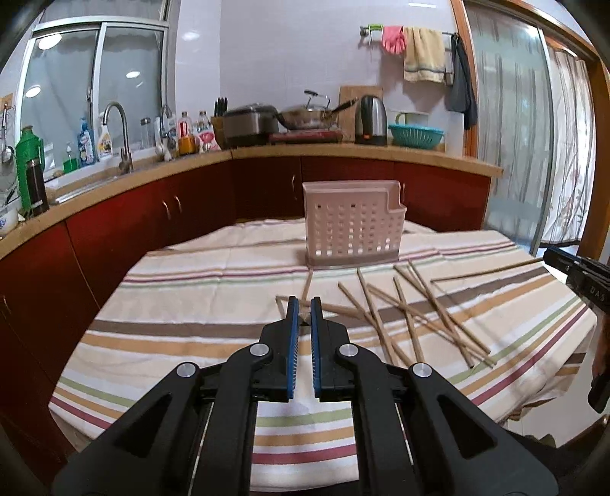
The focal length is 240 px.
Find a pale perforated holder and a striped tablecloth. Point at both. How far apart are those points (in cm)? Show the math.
Pale perforated holder: at (352, 224), depth ~ 39.3 cm
Striped tablecloth: at (182, 305), depth ~ 33.9 cm
Difference across the image ~ 31.2 cm
Depth difference = 39.3 - 33.9 = 5.4 cm
Straight-line distance = sqrt(difference across the image**2 + depth difference**2) = sqrt(31.2**2 + 5.4**2) = 31.7 cm
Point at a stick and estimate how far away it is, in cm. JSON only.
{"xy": [488, 271], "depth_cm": 38.0}
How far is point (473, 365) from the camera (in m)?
0.210
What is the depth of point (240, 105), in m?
1.465
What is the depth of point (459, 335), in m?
0.259
